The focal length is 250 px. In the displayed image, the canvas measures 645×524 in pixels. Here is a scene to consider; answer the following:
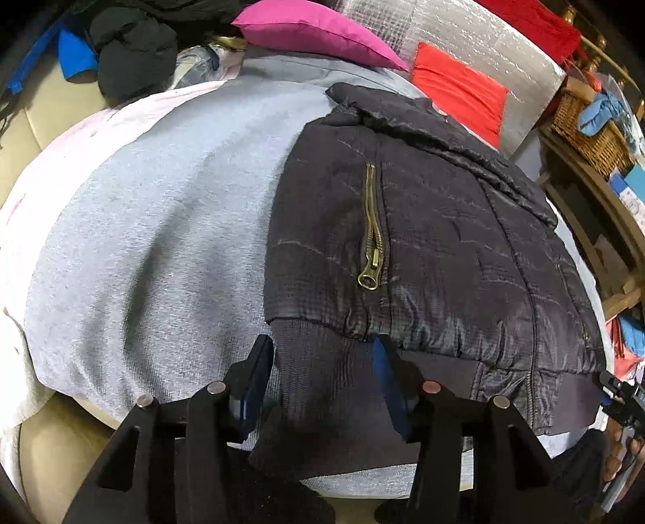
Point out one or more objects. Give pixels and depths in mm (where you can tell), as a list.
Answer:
- brass pocket zipper (372,233): 149 mm
- dark quilted jacket (435,241): 163 mm
- magenta cushion (315,28)
- grey sheet (161,225): 142 mm
- red cushion (460,88): 588 mm
- wicker basket (602,149)

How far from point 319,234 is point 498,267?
0.158m

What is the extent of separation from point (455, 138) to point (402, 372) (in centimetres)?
33.0

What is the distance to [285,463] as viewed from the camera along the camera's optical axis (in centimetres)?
8.3

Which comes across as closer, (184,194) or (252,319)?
(252,319)

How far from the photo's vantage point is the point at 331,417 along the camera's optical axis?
9.5 cm

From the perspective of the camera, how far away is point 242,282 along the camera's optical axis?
0.136m

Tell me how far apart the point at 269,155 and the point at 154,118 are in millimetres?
225

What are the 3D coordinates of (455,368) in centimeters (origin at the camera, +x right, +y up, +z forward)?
(7.5, -5.1, 11.7)

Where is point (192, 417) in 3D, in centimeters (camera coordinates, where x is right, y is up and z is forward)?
(-3.7, -4.1, 5.7)

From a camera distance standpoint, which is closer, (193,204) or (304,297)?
(304,297)

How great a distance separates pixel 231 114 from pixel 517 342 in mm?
368

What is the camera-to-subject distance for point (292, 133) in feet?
0.754

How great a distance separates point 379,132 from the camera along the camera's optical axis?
0.844 ft

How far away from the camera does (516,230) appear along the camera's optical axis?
0.232 m

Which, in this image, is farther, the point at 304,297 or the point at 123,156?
the point at 123,156

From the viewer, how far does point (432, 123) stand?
0.269 metres

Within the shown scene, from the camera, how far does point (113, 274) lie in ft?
0.397
